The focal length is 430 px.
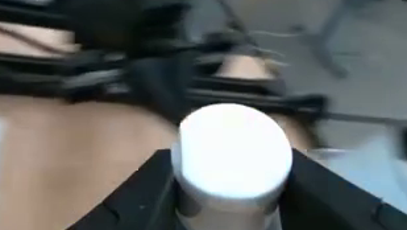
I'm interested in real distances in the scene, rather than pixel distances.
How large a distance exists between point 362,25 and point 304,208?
429.6 centimetres

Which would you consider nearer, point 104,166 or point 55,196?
point 55,196

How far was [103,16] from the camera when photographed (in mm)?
400

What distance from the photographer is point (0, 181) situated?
45.9cm

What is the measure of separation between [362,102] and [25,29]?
2.55 meters

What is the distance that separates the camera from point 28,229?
430mm

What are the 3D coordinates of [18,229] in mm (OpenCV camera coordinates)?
(-187, 114, 426)

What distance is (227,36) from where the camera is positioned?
17.04 inches

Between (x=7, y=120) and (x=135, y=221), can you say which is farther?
(x=7, y=120)

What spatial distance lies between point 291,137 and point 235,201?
2.110 ft

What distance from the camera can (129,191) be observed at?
8.0 cm

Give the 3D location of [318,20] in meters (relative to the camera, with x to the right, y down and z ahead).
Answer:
(0.988, -0.819, 3.734)

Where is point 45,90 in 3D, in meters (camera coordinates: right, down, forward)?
(-0.218, -0.034, 0.578)

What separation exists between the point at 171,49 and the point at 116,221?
341 millimetres

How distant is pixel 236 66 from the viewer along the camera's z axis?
32.18 inches

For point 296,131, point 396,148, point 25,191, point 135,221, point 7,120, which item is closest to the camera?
point 135,221

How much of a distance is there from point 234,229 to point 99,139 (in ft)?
1.59

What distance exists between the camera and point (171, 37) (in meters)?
0.40

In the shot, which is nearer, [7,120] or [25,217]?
[25,217]

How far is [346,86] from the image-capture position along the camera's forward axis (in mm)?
2946

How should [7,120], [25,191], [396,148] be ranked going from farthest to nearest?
[7,120]
[25,191]
[396,148]

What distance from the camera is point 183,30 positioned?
1.325 ft

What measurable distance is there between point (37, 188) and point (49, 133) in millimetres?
89
